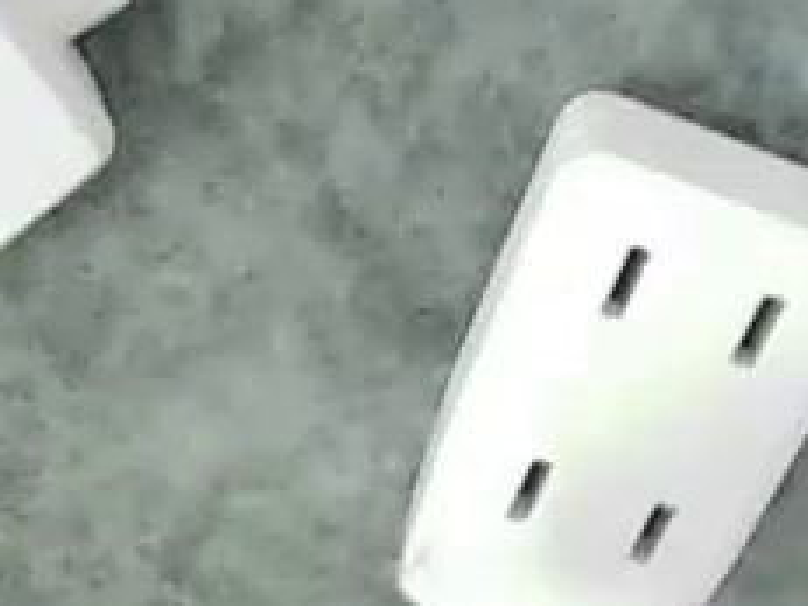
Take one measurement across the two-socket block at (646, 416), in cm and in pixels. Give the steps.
True size ≈ 3.1 cm
Edges: (467, 343), (784, 473)
Size in pixels = sqrt((784 - 467)^2 + (473 - 343)^2) = 343 px
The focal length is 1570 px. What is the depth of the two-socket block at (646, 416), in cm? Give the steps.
Depth = focal length * true size / size in pixels = 1570 * 3.1 / 343 = 14.2 cm
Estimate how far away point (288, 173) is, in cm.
15.5
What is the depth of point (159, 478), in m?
0.169
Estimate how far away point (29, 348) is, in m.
0.163
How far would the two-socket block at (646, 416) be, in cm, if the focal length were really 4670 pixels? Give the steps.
Depth = focal length * true size / size in pixels = 4670 * 3.1 / 343 = 42.2 cm
